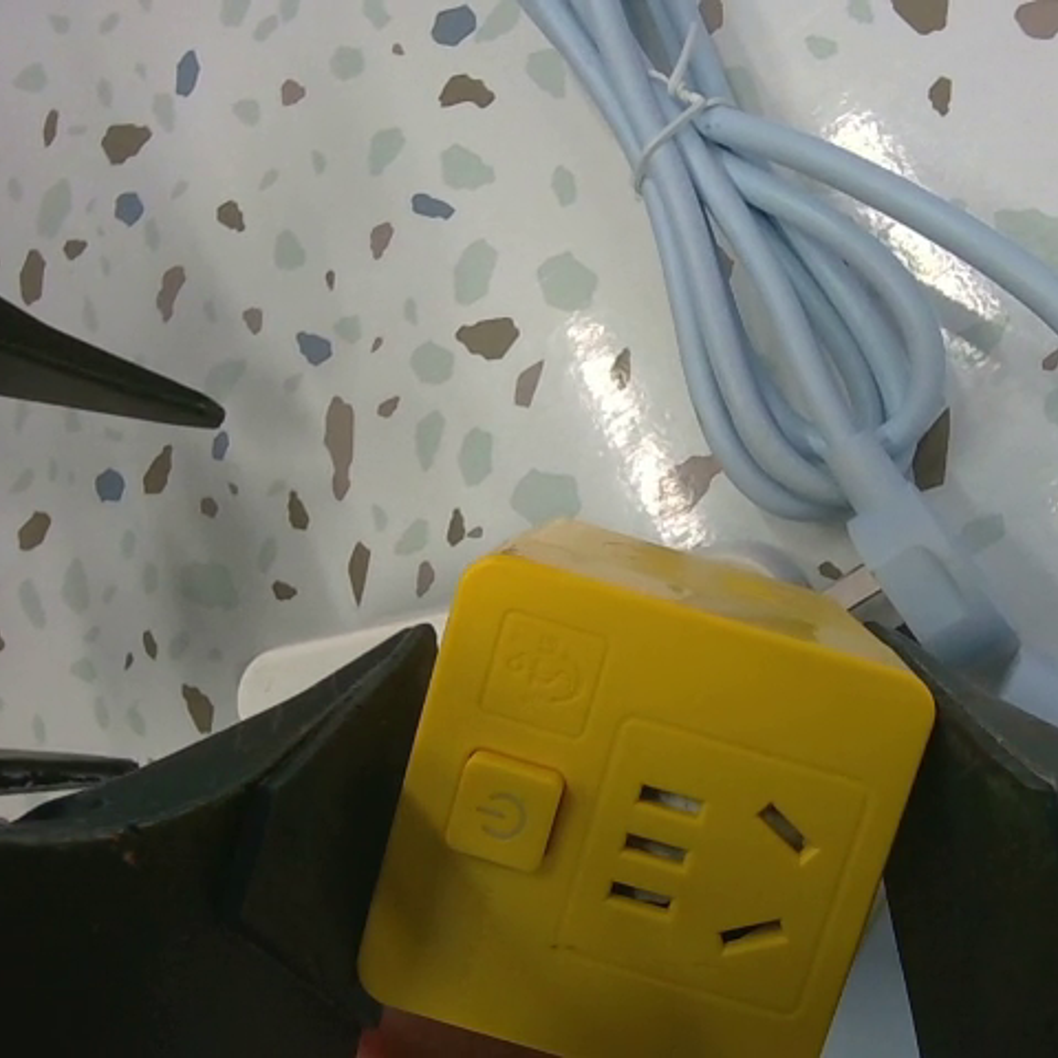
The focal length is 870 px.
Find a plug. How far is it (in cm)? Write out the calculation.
Position in the image: (666, 754)
Edges: (414, 746), (879, 874)
Size in pixels = √((879 - 414)² + (874 - 746)²) = 482 px
Actual size ≈ 5.6 cm
Depth = focal length · actual size / size in pixels = 870 · 5.6 / 482 = 10.1 cm
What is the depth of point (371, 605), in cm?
25.5
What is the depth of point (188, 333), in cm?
29.3
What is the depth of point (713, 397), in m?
0.18
